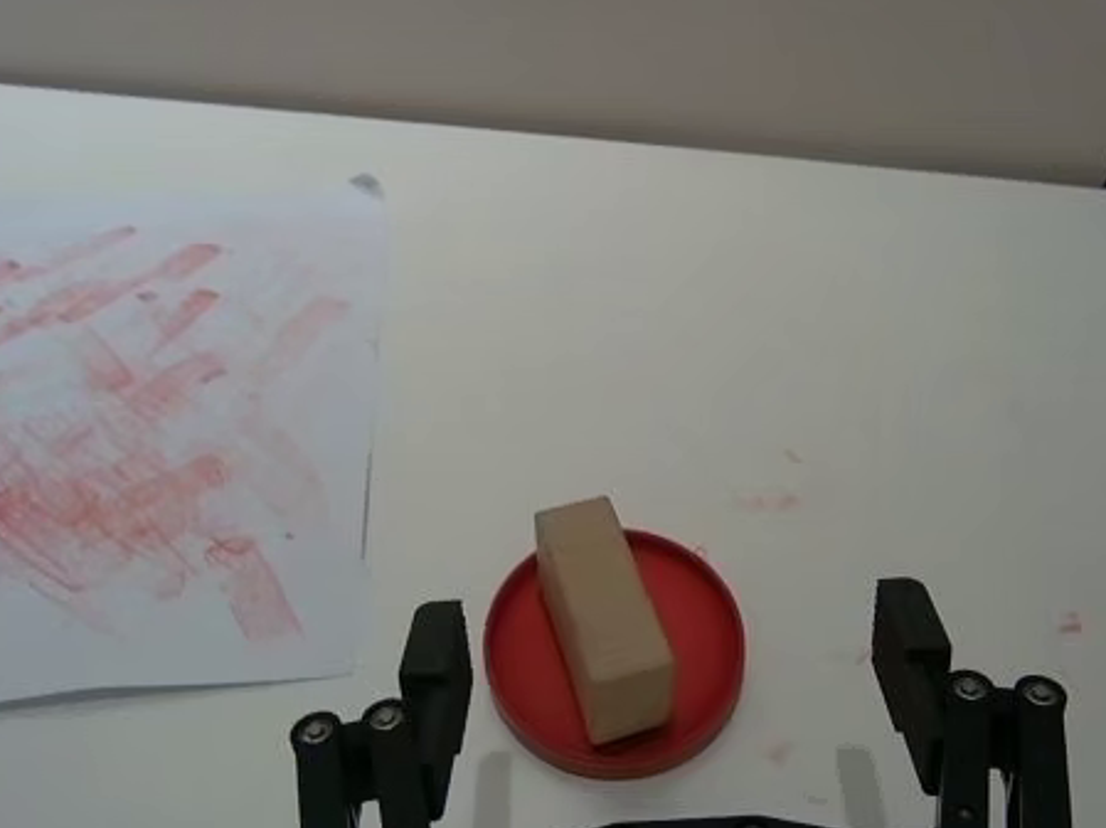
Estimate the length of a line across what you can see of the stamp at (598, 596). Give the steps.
Physical size ~ 5.3 cm
Endpoints: (569, 504), (642, 732)
Apparent size = sqrt((642 - 569)**2 + (732 - 504)**2) = 239 px
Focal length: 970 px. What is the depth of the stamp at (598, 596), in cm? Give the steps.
Distance = focal length * physical size / apparent size = 970 * 5.3 / 239 = 21.5 cm
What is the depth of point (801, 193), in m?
0.384
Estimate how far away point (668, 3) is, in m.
0.380
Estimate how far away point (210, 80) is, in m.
0.402
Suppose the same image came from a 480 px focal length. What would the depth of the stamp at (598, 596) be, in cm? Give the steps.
Distance = focal length * physical size / apparent size = 480 * 5.3 / 239 = 10.6 cm
